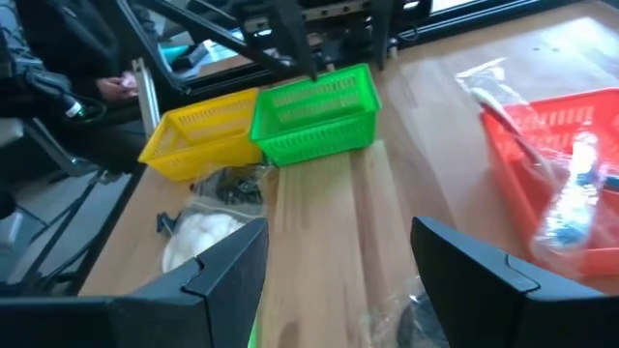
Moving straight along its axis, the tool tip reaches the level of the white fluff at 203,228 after 18.0 cm.
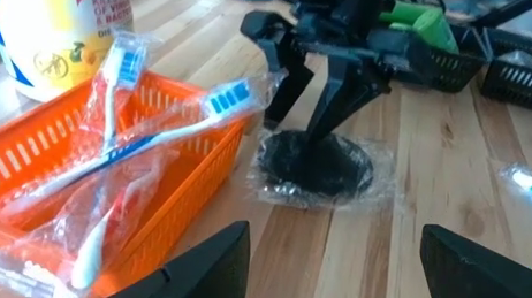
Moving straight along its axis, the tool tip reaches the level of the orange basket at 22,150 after 11.3 cm.
